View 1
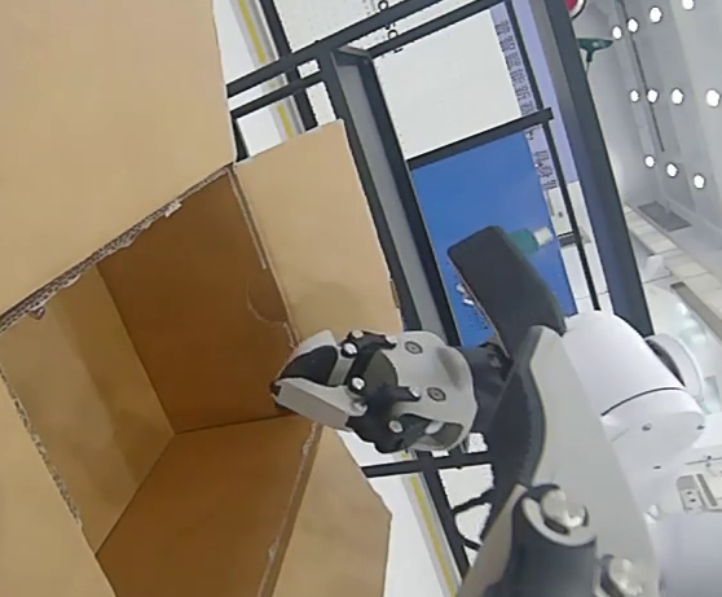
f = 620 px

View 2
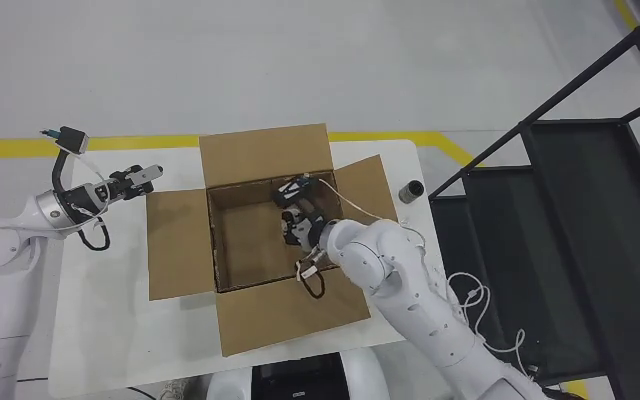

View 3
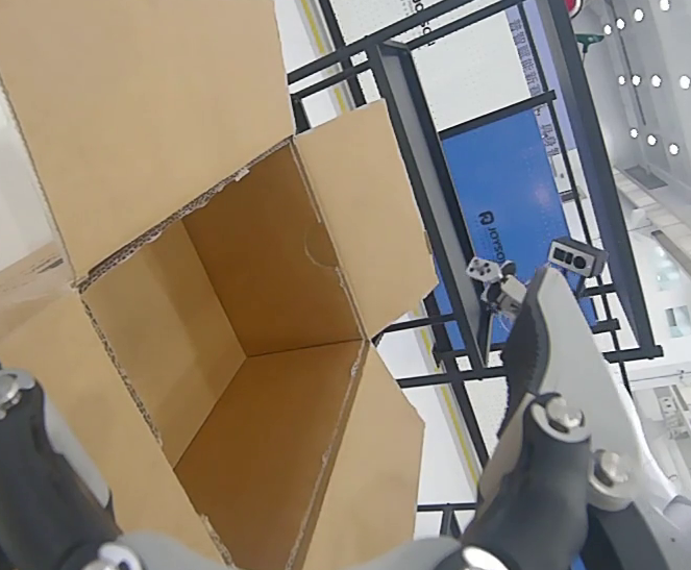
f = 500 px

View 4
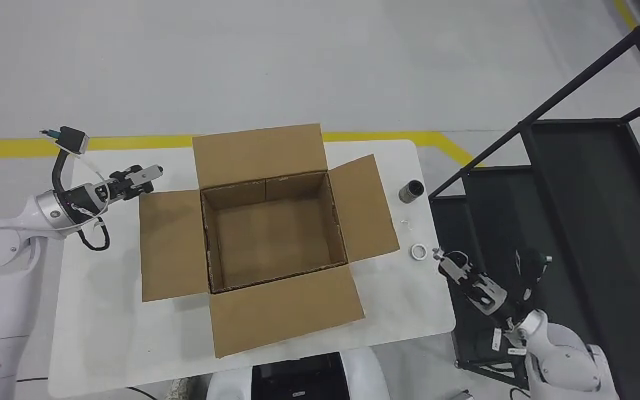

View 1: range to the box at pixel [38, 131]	0.23 m
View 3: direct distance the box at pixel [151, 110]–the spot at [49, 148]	0.07 m
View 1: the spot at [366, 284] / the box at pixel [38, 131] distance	0.35 m
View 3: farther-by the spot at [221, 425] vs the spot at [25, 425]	0.40 m
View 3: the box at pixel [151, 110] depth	0.24 m
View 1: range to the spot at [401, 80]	3.04 m
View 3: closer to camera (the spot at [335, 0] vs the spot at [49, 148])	the spot at [49, 148]
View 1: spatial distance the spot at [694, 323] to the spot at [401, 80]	4.36 m
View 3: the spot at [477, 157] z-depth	3.02 m
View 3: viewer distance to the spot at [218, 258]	0.55 m
